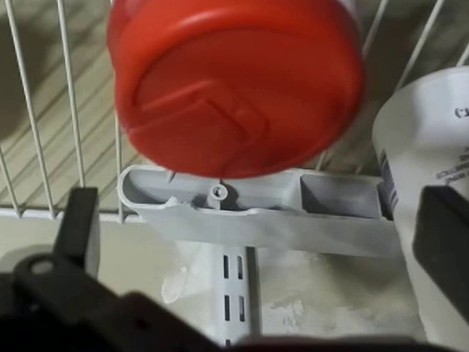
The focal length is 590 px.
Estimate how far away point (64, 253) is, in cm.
12.4
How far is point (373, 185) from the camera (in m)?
0.357
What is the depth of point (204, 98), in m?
0.145
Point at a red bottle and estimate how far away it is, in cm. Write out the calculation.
Position in the image: (233, 30)
Edge pixels: (112, 9), (353, 9)
Span in pixels = 353 − 112 = 241 px
Real span ≈ 5.8 cm
Depth = focal length × real span ÷ span in pixels = 590 × 5.8 ÷ 241 = 14.2 cm
